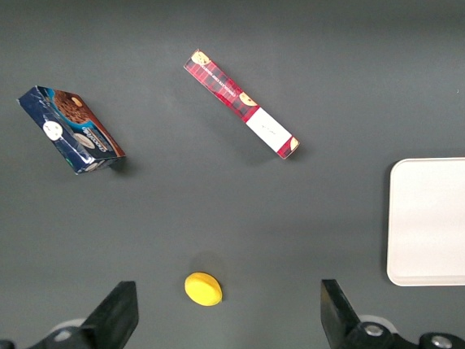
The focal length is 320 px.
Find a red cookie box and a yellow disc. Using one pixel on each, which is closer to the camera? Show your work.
Red cookie box: pixel (241, 104), depth ≈ 52.6 cm
Yellow disc: pixel (204, 288), depth ≈ 63.1 cm
Depths: 52.6 < 63.1
Closer to the camera: red cookie box
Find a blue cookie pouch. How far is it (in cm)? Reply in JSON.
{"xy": [71, 128], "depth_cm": 50.1}
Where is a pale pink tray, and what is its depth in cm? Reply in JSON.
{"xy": [450, 220], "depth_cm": 62.8}
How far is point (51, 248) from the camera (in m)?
0.667
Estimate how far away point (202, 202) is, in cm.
64.1
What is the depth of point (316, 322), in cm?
67.5
